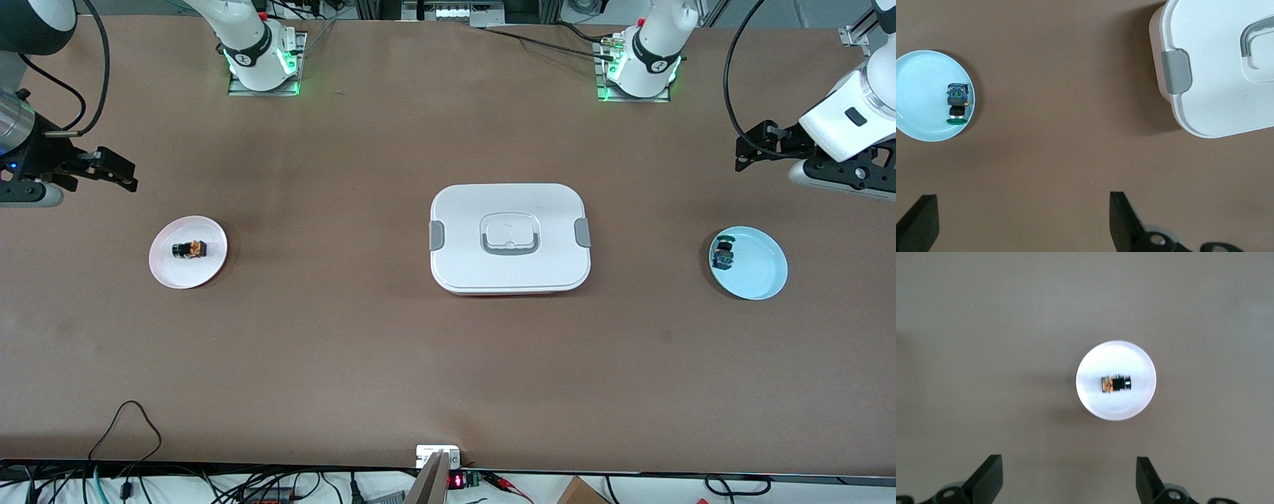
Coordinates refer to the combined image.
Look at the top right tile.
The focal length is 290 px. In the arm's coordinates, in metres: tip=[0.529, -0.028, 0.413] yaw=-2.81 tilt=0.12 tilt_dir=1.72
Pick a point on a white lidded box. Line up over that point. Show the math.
White lidded box: at (1222, 54)
Spot straight below the gripper: (1043, 76)
Error right in the image ~ 0.260 m
Error up in the image ~ 0.052 m
Image right, in the arm's axes = (cos(yaw), sin(yaw)) = (cos(-2.81), sin(-2.81)) = (-0.946, -0.326)
Image up, in the arm's axes = (-sin(yaw), cos(yaw)) = (0.326, -0.946)
Move = error right * image right + error up * image up = 0.260 * (-0.946, -0.326) + 0.052 * (0.326, -0.946) = (-0.229, -0.134) m
New position = tip + move = (0.529, -0.028) + (-0.229, -0.134) = (0.300, -0.162) m
Distance to move = sqrt((-0.229)**2 + (-0.134)**2) = 0.265 m
Lined up before moving (within 0.02 m)? 0.265 >= 0.02, so no
